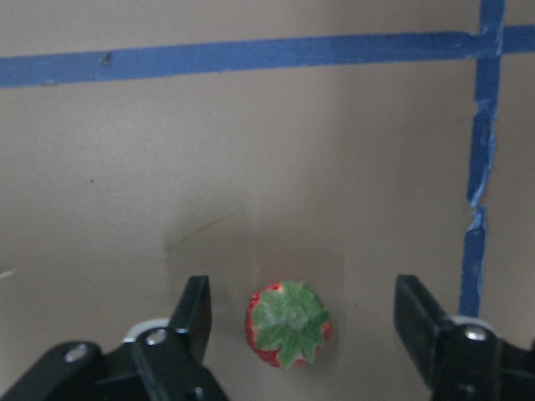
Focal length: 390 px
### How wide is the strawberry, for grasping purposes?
roughly 3.3 centimetres

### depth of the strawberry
roughly 14.8 centimetres

